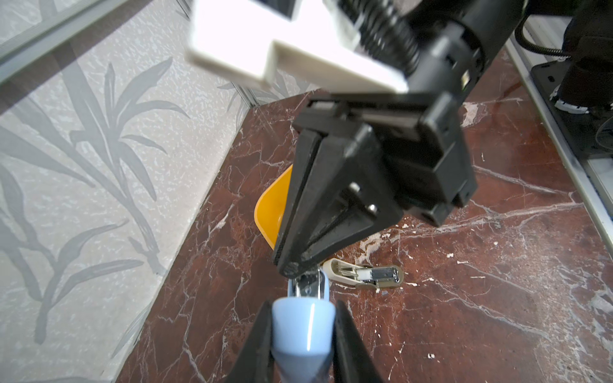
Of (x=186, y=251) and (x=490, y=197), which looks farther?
(x=186, y=251)

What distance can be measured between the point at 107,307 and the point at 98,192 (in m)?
0.215

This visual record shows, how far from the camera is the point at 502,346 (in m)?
0.230

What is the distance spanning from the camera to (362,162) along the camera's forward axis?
0.102m

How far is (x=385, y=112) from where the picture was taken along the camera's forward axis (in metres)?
0.099

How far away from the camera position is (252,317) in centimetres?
36.0

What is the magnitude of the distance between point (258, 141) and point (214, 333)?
454 mm

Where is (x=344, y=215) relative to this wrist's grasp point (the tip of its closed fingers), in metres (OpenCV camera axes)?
(0.027, -0.035, 0.048)

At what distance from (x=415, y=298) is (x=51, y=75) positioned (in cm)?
68.6

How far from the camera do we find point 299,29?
0.075 meters

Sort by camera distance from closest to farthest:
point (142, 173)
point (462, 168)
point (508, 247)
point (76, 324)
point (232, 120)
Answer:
point (462, 168)
point (508, 247)
point (76, 324)
point (142, 173)
point (232, 120)

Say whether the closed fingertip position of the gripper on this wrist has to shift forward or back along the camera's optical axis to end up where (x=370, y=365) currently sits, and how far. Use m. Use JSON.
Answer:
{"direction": "back", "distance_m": 0.034}

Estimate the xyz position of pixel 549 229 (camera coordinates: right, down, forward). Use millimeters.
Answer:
(302, 46, 265)

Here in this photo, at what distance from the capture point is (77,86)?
0.411m

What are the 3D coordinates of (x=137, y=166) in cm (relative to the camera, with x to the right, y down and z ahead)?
(-38.6, -5.1, 49.3)

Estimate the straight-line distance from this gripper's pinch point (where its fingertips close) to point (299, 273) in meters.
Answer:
0.034

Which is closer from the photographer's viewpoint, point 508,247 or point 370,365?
point 370,365

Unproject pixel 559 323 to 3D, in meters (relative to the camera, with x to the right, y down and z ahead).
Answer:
(0.264, 0.129, 0.223)

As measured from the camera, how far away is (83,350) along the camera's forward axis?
395mm

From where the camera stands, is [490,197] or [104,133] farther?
[104,133]

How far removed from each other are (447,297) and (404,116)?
275 mm

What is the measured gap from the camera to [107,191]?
44.3 centimetres

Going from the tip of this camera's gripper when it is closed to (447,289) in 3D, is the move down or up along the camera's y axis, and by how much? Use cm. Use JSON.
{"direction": "down", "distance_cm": 6.7}

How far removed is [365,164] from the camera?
103 mm

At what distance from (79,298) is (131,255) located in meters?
0.099

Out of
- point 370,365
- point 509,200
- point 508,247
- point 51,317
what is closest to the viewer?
point 370,365

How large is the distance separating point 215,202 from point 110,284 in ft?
0.833
